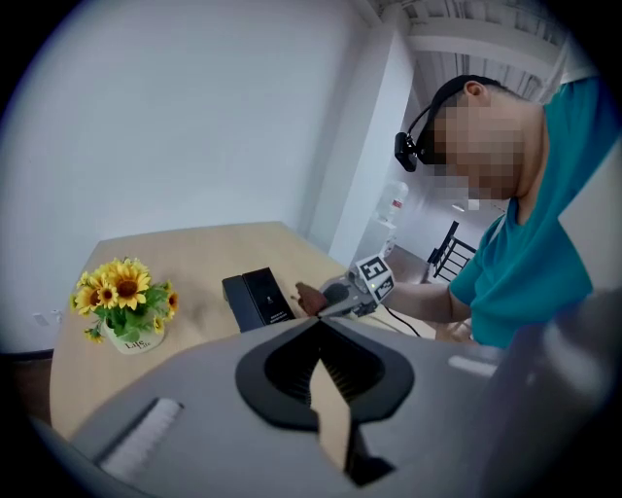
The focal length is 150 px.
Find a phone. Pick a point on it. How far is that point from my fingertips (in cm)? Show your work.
Where the fingertips would meet: at (322, 315), depth ≈ 11.0 cm
Phone: at (258, 297), depth ≈ 29.5 cm
Forward = object depth − fingertip depth = 29.5 − 11.0 = 18.5 cm
Right of the fingertips ≈ -12.5 cm
Down from the fingertips ≈ 5.1 cm
Straight-line distance = √(forward² + right² + down²) = √(18.5² + (-12.5)² + 5.1²) = 22.9 cm
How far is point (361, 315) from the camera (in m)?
0.346
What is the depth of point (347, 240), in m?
1.217
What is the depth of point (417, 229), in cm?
350.8
